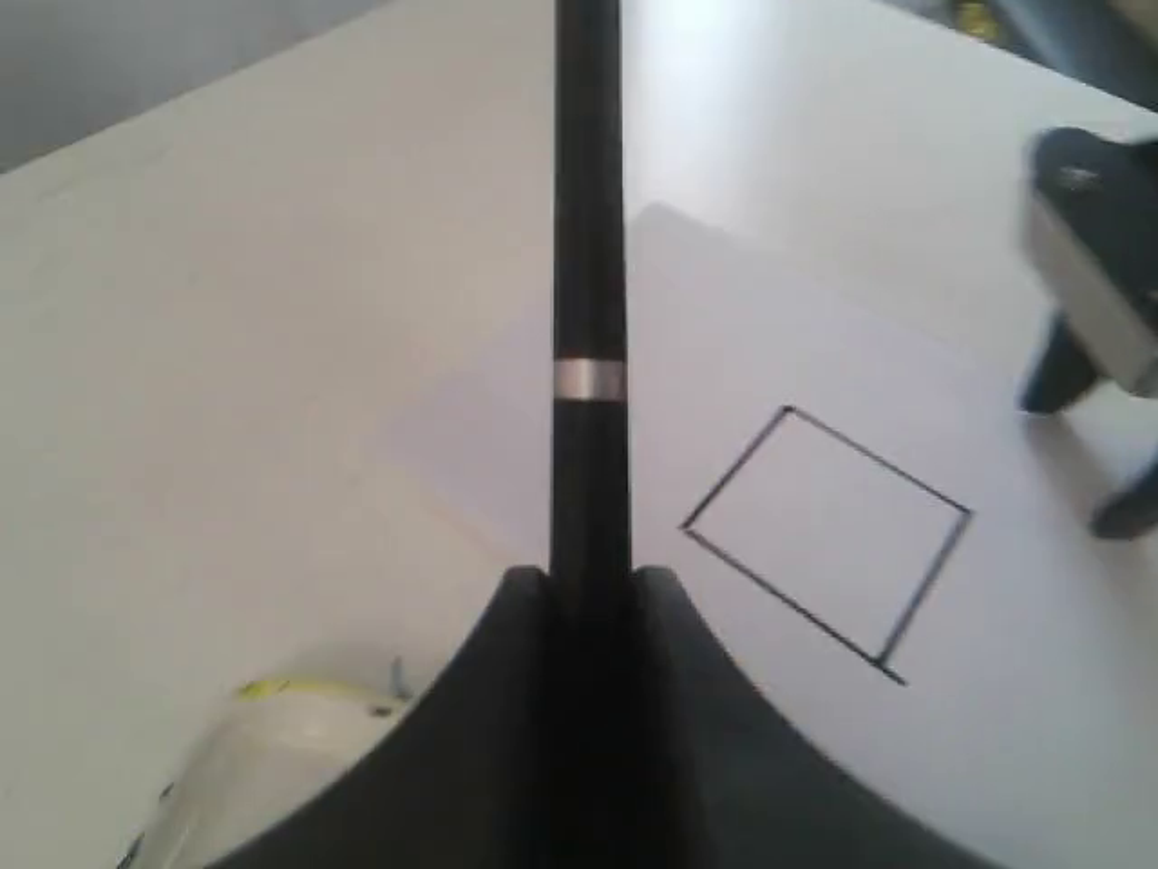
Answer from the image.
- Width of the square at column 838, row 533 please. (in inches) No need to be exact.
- I'd say 3 inches.
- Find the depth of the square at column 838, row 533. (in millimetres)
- Estimated at 343 millimetres.
